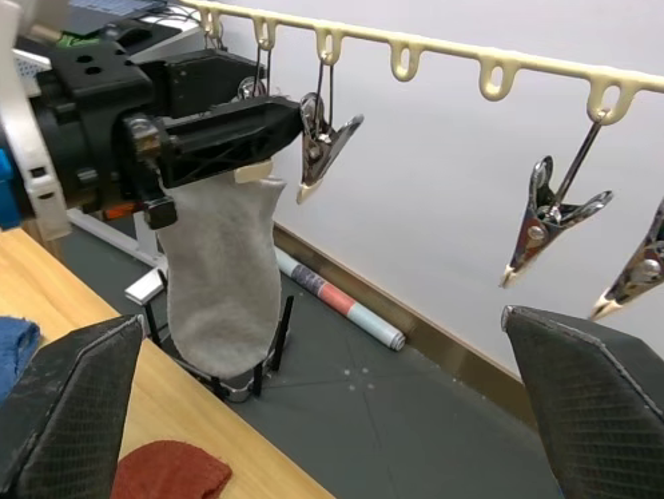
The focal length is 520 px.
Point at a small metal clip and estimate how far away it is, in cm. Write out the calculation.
Location: (549, 217)
Edges: (531, 177), (572, 227)
Apparent size = √((572 - 531)² + (227 - 177)²) = 65 px
True size ≈ 2.3 cm
Depth = focal length × true size / apparent size = 520 × 2.3 / 65 = 18.4 cm
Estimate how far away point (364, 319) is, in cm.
132.0
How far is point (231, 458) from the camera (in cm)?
33.6
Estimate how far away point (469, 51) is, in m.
0.178
